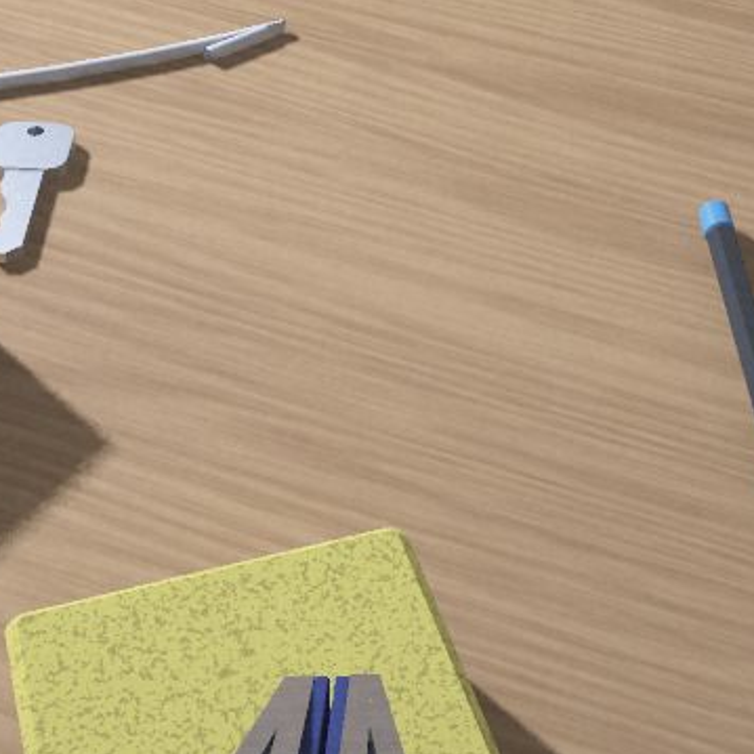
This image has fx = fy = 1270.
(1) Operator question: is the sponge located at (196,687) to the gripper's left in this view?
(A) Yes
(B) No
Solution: (A) Yes
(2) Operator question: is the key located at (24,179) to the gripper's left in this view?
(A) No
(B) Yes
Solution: (B) Yes
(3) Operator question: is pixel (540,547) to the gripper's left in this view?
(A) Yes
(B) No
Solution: (B) No
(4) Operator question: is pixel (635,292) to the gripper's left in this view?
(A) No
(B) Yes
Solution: (A) No
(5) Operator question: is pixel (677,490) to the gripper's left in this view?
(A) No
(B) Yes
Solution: (A) No
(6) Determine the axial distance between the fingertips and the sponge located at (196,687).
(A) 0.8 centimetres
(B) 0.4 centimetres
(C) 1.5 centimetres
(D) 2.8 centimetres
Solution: (D) 2.8 centimetres
